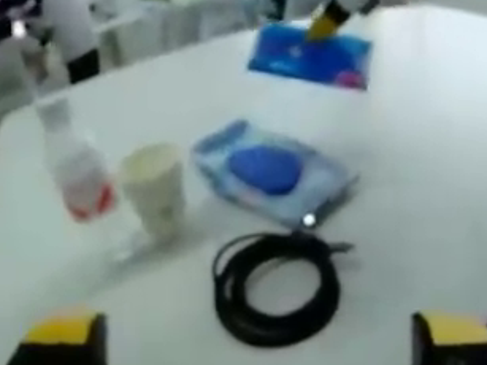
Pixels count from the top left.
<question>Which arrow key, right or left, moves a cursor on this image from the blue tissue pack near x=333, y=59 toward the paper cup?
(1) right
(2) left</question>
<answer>(2)</answer>
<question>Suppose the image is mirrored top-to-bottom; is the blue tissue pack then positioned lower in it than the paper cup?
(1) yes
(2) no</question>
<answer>(1)</answer>
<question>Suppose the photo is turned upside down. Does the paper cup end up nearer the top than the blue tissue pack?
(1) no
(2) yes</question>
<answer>(2)</answer>
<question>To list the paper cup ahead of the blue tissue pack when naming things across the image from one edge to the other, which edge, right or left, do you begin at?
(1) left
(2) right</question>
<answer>(1)</answer>
